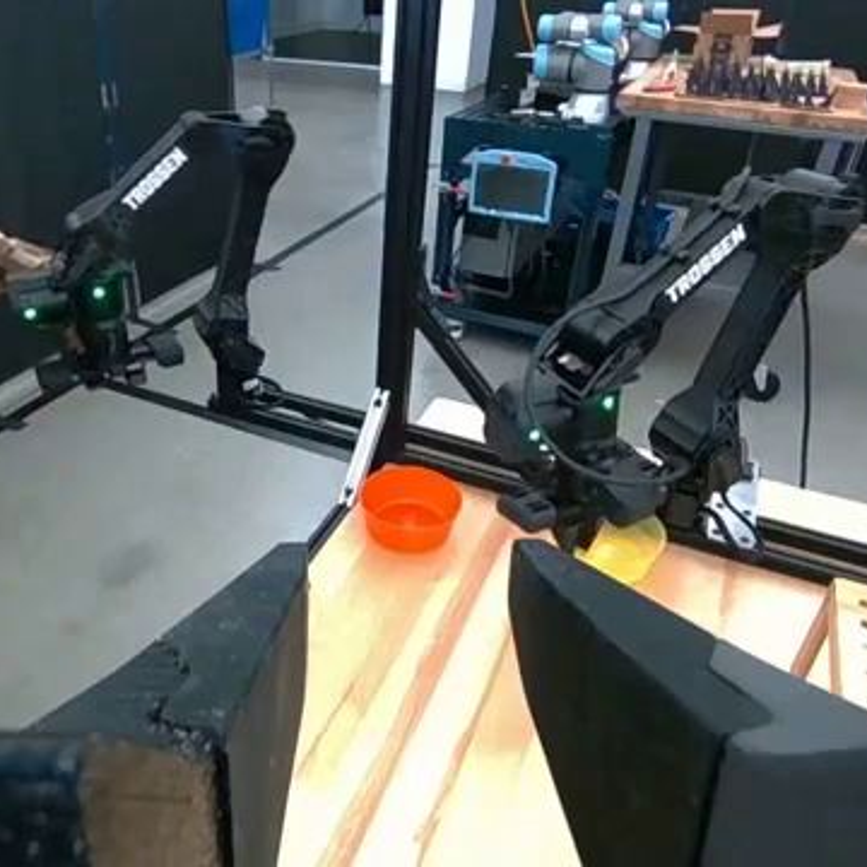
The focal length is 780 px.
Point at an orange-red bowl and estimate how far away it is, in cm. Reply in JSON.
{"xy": [410, 497], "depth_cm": 91.0}
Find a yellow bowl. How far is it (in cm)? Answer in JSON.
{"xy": [624, 550], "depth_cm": 83.1}
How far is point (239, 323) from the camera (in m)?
1.017
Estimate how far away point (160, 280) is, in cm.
330.9
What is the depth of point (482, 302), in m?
3.064
